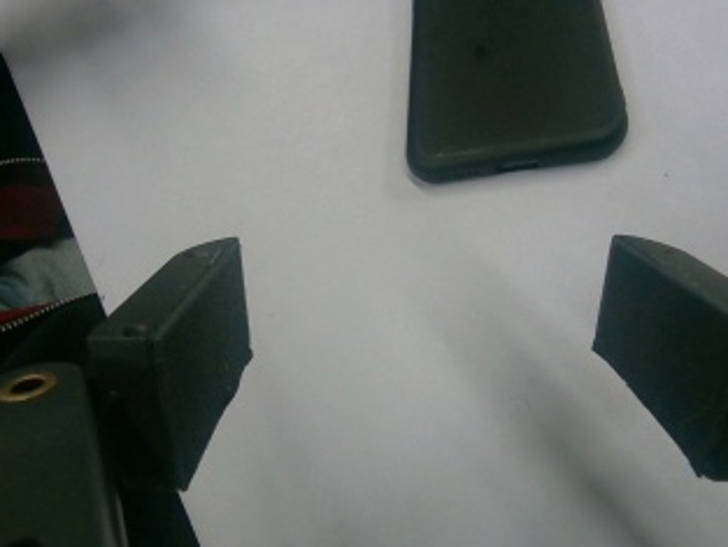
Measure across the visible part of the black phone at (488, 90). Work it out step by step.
Physical size: about 7.7 cm
Edges: (410, 90), (619, 90)
Size in pixels = 619 - 410 = 209 px
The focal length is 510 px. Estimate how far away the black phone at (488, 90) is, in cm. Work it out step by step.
Distance from the camera = focal length * physical size / size in pixels = 510 * 7.7 / 209 = 18.8 cm
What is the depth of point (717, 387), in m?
0.073
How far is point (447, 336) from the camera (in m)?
0.161
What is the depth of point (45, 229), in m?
0.312
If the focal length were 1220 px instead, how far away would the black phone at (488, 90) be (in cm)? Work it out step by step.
Distance from the camera = focal length * physical size / size in pixels = 1220 * 7.7 / 209 = 44.9 cm
